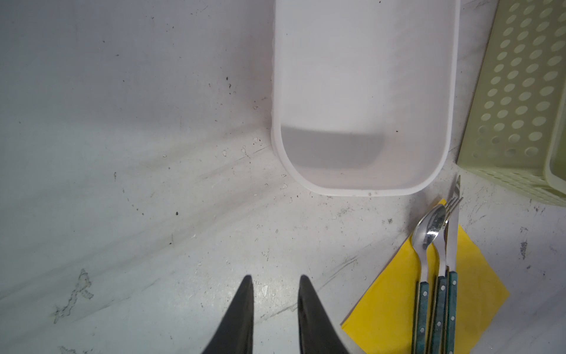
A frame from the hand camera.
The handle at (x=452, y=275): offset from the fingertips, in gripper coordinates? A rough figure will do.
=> In the end effector's frame, the offset from the fingertips to the handle at (x=452, y=275) is 0.24 m right, 0.15 m down and 0.12 m forward.
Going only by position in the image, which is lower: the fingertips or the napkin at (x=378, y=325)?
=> In the image, the napkin at (x=378, y=325) appears lower than the fingertips.
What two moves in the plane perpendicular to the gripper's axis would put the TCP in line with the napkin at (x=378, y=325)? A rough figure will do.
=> The in-plane displacement from the gripper axis to the napkin at (x=378, y=325) amounts to 0.13 m right and 0.18 m down.
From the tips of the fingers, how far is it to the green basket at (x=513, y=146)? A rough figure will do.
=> roughly 0.29 m
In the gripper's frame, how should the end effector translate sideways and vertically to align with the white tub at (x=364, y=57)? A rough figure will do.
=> The gripper should go 0.10 m right and 0.10 m up.
